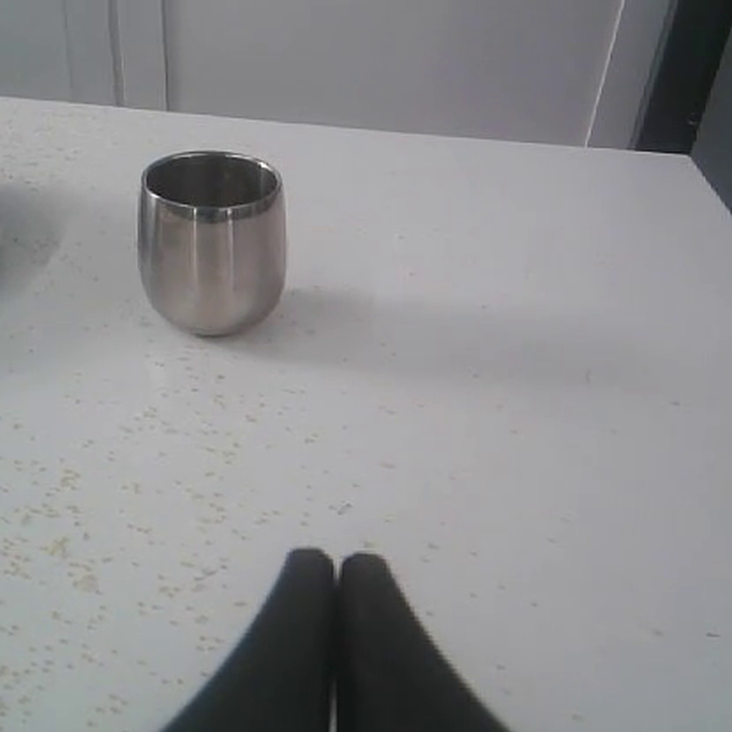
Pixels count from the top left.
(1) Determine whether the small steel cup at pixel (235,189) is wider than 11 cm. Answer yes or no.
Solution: no
